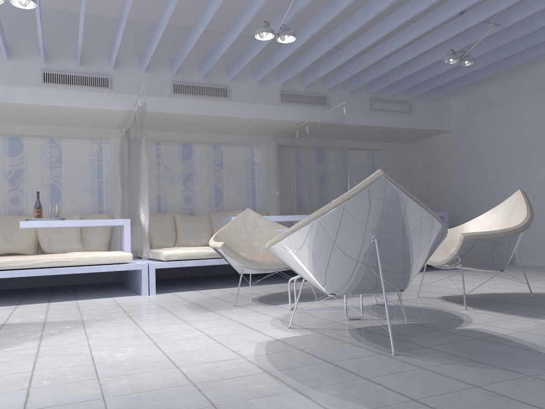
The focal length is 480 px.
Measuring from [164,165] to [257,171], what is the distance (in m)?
1.42

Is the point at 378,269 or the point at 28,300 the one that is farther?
the point at 28,300

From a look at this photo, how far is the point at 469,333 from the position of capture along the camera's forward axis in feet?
7.57

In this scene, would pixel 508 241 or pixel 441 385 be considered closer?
pixel 441 385

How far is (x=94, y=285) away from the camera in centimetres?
582

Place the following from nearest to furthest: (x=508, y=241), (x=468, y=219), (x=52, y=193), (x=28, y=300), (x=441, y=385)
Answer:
(x=441, y=385), (x=508, y=241), (x=28, y=300), (x=52, y=193), (x=468, y=219)

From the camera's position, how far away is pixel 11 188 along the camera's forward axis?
605 cm

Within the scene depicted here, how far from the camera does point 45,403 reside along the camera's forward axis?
4.98 ft

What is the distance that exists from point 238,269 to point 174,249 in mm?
1426

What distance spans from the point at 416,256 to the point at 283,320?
0.97m

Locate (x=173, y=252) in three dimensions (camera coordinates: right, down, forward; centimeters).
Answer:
(-94, 45, 460)

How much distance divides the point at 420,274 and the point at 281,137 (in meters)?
2.99

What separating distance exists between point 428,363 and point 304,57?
4485 mm

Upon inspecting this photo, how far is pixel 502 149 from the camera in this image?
21.7ft

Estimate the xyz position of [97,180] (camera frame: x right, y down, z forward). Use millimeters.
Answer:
(-2340, -322, 6469)

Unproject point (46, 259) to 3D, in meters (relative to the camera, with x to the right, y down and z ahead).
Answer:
(-1.95, 0.47, 4.17)

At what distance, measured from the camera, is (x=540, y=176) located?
240 inches

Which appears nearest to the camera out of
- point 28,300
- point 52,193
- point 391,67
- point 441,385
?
point 441,385

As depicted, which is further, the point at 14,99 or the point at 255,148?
the point at 255,148

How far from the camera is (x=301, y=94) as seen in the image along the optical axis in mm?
6414

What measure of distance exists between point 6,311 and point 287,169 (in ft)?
13.5

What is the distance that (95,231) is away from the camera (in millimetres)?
6117

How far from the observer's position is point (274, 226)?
4229mm
